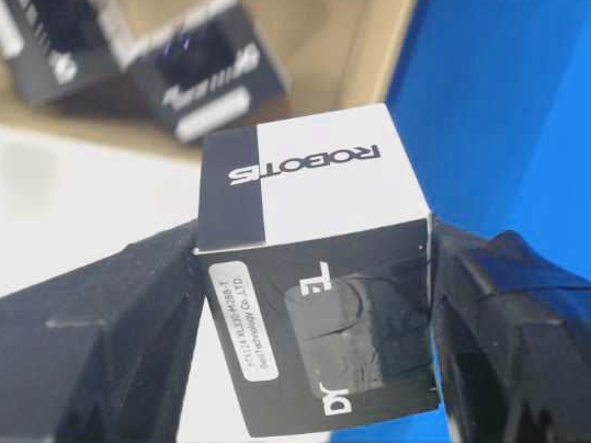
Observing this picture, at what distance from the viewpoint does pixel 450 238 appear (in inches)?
5.28

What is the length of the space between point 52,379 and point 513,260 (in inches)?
2.99

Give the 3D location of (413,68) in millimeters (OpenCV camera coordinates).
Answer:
(63, -82, 381)

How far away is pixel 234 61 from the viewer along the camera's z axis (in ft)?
1.036

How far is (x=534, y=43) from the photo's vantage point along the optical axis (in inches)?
15.06

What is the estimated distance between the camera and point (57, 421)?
0.253ft

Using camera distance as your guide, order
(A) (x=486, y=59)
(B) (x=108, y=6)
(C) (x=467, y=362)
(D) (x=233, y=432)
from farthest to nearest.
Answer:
(D) (x=233, y=432), (A) (x=486, y=59), (B) (x=108, y=6), (C) (x=467, y=362)

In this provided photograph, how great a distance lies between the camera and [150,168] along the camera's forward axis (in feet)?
1.248

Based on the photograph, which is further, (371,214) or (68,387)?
(371,214)

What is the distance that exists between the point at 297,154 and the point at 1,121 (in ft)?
0.647

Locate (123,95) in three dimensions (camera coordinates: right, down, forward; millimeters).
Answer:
(-87, -63, 360)

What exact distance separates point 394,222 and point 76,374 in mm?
69

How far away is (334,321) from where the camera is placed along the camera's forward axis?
0.144 metres

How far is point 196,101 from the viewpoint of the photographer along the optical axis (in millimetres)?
321

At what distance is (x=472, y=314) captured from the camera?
0.112 m

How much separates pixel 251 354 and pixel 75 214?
0.864 feet

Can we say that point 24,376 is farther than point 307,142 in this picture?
No

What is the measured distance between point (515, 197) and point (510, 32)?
96 mm

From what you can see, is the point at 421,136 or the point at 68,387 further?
the point at 421,136

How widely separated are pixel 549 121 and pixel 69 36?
10.21 inches

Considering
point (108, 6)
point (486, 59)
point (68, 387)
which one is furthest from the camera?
point (486, 59)

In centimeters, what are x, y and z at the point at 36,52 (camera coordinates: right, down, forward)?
(-11.1, -7.3, 30.6)

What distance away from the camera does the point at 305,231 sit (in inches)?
5.24
